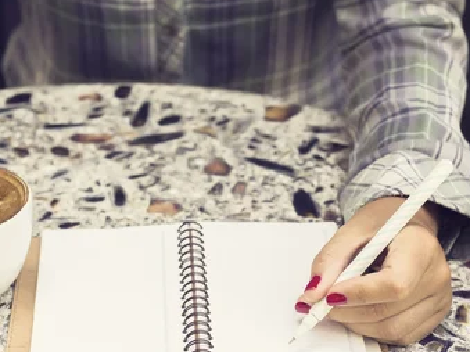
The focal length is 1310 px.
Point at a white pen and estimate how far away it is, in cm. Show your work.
Pixel: (381, 240)
Opposite edges: (290, 341), (449, 161)
Size in pixels = sqrt((449 - 290)^2 + (341 - 161)^2) = 240 px
Physical size ≈ 14.1 cm
Depth = focal length * physical size / size in pixels = 1310 * 14.1 / 240 = 77.0 cm
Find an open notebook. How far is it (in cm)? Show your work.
Pixel: (180, 313)
Opposite edges: (14, 308), (386, 349)
Size in pixels = sqrt((386 - 14)^2 + (349 - 308)^2) = 374 px
Physical size ≈ 22.3 cm
Depth = focal length * physical size / size in pixels = 1310 * 22.3 / 374 = 78.1 cm
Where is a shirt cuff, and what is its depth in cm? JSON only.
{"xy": [449, 196], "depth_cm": 84.2}
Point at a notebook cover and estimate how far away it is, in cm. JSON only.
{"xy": [24, 351], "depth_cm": 76.1}
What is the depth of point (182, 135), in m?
0.98
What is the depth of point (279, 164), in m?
0.94
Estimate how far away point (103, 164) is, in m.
0.95
